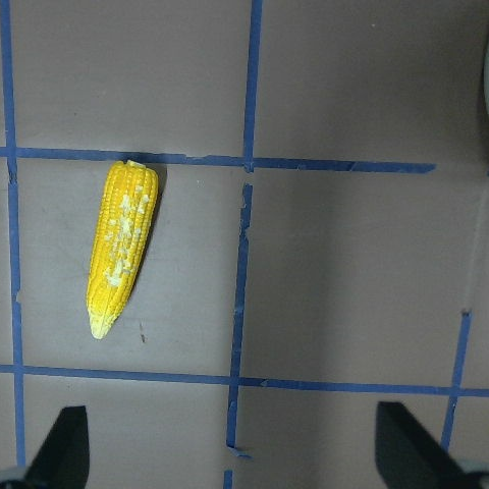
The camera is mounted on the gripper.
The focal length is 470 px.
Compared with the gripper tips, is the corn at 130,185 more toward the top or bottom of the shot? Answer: The corn at 130,185 is closer to the top edge than the gripper tips.
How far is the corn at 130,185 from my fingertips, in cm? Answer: About 30.7 cm straight-line.
